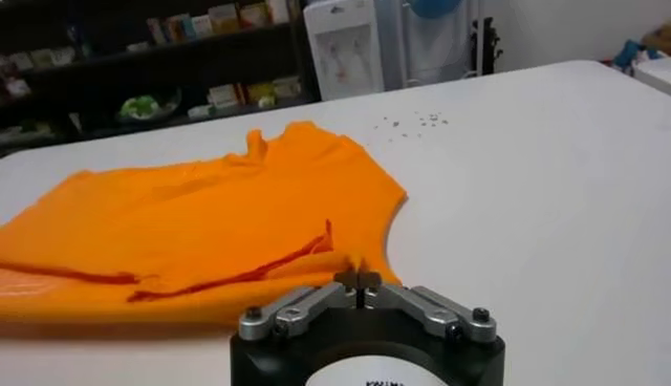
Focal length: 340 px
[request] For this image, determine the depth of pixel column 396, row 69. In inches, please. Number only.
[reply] 73.4
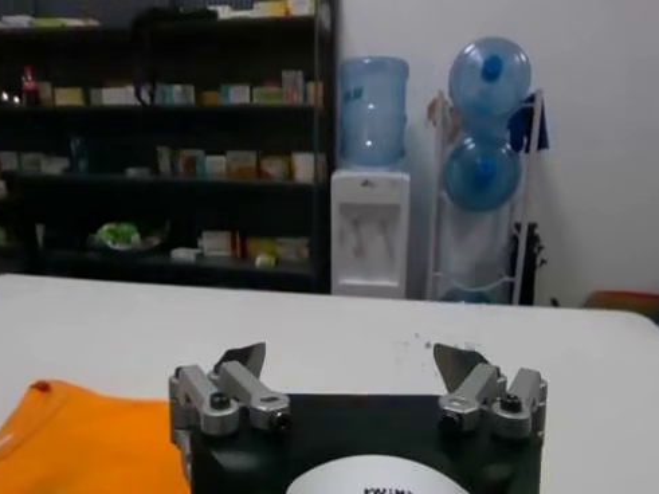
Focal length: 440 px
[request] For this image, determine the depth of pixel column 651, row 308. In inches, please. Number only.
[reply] 73.9
